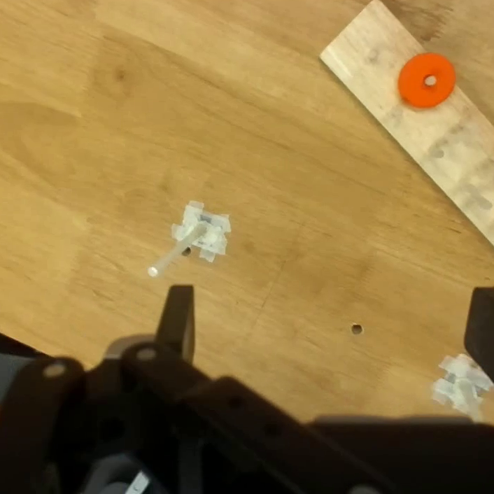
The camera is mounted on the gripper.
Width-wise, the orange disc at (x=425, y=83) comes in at 4 centimetres.
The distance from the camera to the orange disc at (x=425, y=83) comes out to 36 centimetres.
